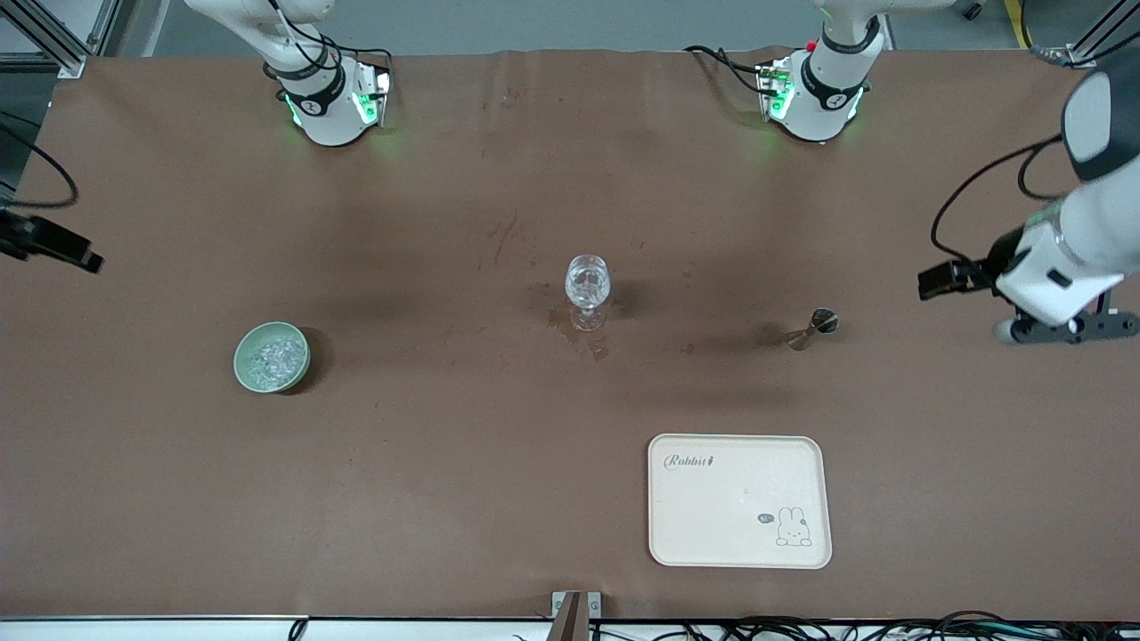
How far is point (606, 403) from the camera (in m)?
1.083
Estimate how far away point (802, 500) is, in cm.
101.4
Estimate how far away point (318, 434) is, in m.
1.075
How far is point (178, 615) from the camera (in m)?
0.968
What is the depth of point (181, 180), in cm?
127.4
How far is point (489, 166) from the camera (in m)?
1.274
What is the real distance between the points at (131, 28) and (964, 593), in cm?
344.3
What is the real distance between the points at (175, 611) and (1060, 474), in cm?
151.8
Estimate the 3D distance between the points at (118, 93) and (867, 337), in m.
1.726
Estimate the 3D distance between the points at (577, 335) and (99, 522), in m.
0.900
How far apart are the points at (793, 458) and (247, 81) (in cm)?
143.3
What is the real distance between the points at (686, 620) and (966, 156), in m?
1.117
